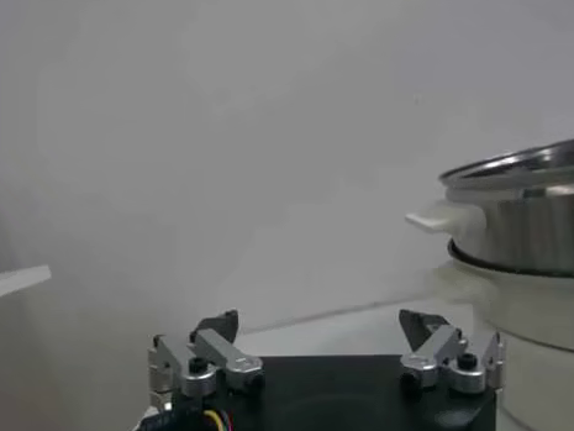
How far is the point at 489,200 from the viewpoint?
0.291 m

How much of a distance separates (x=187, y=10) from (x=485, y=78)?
0.484 meters

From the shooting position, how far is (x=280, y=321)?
0.715 m

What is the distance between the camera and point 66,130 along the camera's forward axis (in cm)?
68.0

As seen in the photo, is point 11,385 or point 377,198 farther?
point 11,385

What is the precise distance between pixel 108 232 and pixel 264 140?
314 millimetres

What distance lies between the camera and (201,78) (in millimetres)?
658

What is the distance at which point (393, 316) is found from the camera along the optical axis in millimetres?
641

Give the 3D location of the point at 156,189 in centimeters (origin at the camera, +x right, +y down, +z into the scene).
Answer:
(-22.0, -4.3, 68.9)

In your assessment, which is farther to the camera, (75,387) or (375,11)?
(75,387)

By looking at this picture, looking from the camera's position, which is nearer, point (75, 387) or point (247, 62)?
point (247, 62)

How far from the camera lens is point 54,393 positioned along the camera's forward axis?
76.0 cm

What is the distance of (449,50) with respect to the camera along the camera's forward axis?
631 mm

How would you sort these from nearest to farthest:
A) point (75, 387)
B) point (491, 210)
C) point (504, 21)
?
point (491, 210) → point (504, 21) → point (75, 387)

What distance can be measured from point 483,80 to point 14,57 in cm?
75.2

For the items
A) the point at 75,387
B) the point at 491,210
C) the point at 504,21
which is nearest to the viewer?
the point at 491,210

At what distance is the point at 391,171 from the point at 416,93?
0.128 m

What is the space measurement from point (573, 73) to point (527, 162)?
11.35 inches

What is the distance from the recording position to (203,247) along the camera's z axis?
0.701m

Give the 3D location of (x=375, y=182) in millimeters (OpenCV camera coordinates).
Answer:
(148, -55, 669)

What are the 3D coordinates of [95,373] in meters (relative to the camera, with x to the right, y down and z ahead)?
(-0.353, 0.291, 0.749)

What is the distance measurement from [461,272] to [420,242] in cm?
35.5

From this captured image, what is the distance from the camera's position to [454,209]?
0.320 meters
